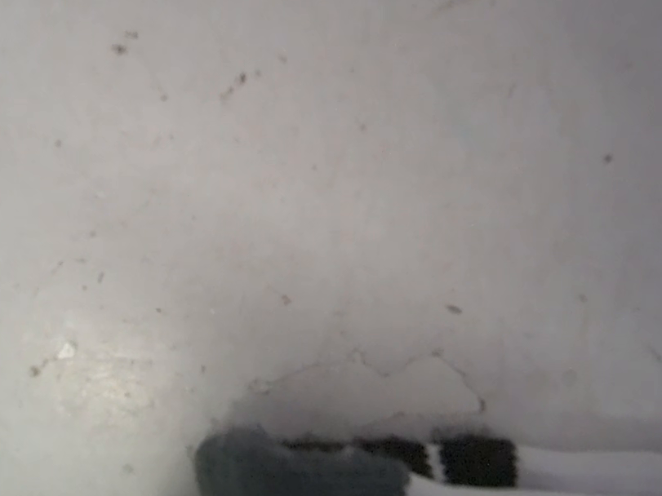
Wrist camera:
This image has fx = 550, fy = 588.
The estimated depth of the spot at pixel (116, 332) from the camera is 0.094 m.
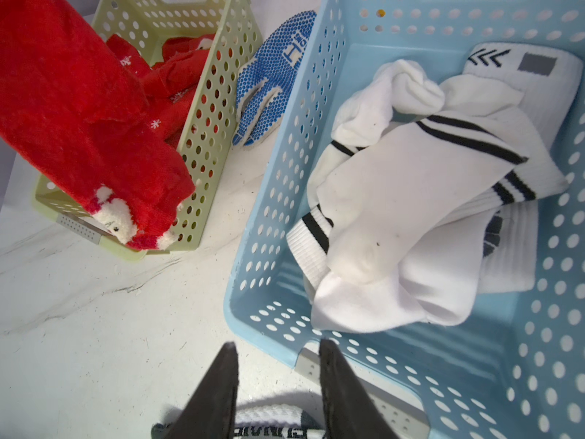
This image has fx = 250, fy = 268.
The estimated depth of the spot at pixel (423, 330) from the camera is 0.222 m.
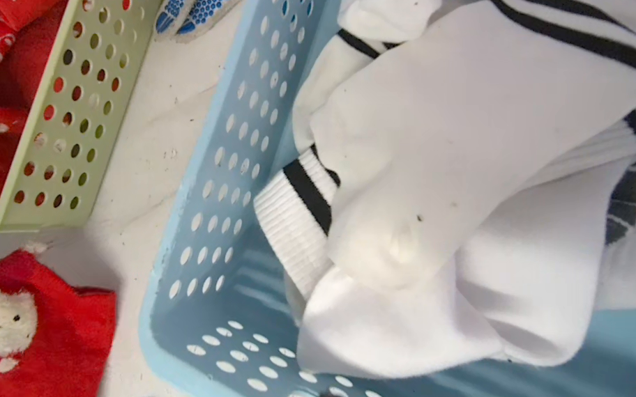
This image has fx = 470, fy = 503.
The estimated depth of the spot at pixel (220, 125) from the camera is 0.197 m.
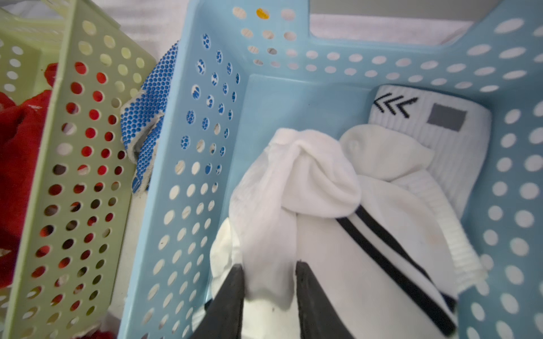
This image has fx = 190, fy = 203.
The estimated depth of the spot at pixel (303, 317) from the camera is 0.073 m.
